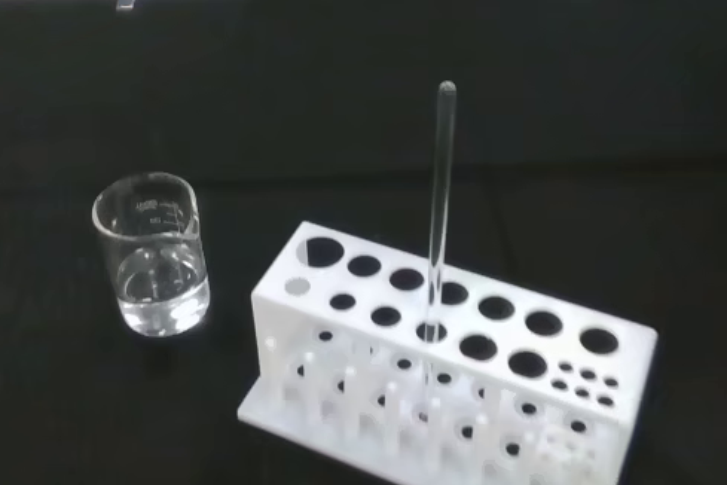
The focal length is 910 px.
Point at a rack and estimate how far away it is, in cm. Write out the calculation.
Pixel: (419, 436)
Edges: (255, 330), (628, 444)
Span in pixels = √((628 − 255)² + (444 − 330)²) = 390 px
Real span ≈ 22.8 cm
Depth = focal length × real span / span in pixels = 910 × 22.8 / 390 = 53.2 cm
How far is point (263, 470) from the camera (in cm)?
55.9
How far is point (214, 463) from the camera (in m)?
0.564
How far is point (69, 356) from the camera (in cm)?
63.0
